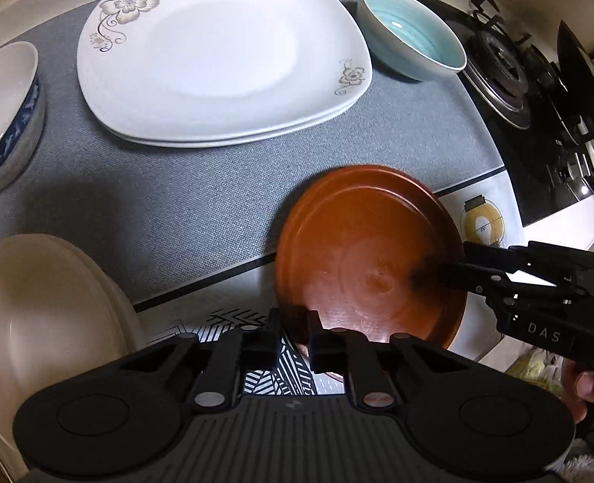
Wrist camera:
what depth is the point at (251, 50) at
17.6 cm.
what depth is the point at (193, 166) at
15.6 cm.
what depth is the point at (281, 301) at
14.9 cm.
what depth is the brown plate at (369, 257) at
17.7 cm.
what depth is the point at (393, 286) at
17.9 cm.
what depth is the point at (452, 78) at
24.1 cm.
